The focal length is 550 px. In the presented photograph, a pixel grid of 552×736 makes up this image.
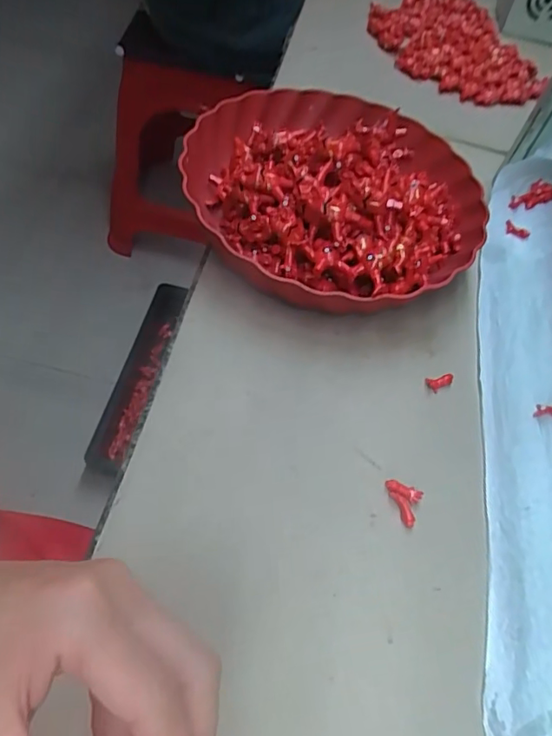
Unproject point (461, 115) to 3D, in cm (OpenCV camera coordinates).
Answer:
(20.7, -28.1, 61.3)

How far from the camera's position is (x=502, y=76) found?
24.71 inches

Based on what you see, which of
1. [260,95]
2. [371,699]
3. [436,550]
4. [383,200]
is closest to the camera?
[371,699]

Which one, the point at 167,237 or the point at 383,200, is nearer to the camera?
the point at 383,200

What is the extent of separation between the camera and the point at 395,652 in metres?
0.296

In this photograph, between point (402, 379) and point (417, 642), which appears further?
point (402, 379)

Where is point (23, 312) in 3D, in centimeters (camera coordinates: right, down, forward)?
(-65.3, -14.2, 142.0)

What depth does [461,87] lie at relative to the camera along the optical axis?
0.604 metres

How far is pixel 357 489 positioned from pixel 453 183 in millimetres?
285

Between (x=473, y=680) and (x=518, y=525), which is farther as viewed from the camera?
(x=518, y=525)

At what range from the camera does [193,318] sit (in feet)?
1.286

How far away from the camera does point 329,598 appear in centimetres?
30.3

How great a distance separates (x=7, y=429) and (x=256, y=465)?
1.029 metres

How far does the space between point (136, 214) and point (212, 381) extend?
1040mm

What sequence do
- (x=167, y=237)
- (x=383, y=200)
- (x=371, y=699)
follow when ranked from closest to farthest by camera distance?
(x=371, y=699) < (x=383, y=200) < (x=167, y=237)

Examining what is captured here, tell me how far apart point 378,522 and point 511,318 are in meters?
0.200

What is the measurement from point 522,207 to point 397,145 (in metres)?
0.135

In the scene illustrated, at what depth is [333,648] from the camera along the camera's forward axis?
0.957 feet

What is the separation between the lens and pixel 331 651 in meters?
0.291

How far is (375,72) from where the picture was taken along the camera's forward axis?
65.2 centimetres

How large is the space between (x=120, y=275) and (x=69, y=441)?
1.298ft

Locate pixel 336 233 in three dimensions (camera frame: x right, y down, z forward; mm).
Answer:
(41, -91, 372)

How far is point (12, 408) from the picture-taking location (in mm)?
1188
